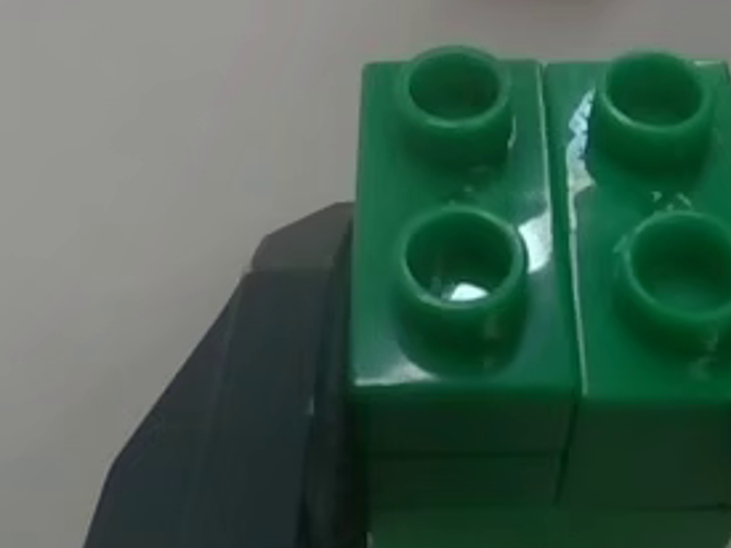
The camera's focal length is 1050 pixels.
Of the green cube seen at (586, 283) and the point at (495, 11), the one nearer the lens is the green cube seen at (586, 283).
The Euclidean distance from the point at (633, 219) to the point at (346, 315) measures 1 in.
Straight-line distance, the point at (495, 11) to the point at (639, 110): 4 in.
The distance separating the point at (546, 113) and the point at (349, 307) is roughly 1 in.
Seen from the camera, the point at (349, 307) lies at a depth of 3 in.
